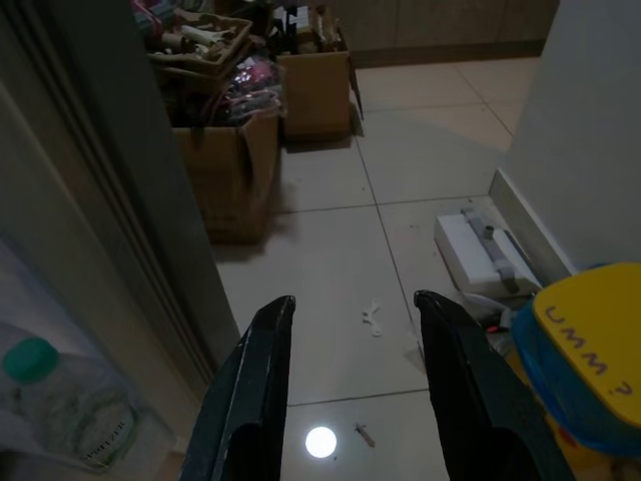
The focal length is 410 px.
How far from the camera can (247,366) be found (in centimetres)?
7.9

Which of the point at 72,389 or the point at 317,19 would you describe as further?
the point at 317,19

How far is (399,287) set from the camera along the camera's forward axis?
0.987 metres

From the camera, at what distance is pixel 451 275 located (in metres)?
1.006

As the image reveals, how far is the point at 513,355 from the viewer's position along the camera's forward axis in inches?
30.04

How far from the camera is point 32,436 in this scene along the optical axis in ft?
1.060

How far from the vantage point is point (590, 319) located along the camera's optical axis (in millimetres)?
600

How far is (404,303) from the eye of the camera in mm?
957

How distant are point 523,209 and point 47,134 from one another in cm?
107.7

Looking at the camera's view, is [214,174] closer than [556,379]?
No

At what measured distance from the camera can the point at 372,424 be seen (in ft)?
2.541

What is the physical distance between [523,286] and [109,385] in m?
0.848

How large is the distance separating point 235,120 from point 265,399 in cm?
90.2

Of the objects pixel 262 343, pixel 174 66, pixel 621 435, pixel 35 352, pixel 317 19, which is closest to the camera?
pixel 262 343

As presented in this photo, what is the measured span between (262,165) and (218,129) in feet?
0.605

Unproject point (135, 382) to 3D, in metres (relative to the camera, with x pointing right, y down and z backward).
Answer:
(-0.148, 0.119, -0.326)

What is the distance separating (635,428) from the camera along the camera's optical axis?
505 millimetres

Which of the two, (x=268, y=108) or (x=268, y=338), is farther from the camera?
(x=268, y=108)

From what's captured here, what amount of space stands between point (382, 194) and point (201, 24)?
666 mm

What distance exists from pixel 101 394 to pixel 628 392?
615mm

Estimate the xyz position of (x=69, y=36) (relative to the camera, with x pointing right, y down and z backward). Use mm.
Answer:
(-101, -81, -165)

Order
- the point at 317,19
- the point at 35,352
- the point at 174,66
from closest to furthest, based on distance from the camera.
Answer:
the point at 35,352
the point at 174,66
the point at 317,19

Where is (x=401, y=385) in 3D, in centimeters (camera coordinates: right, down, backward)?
(16.8, 30.6, -82.6)
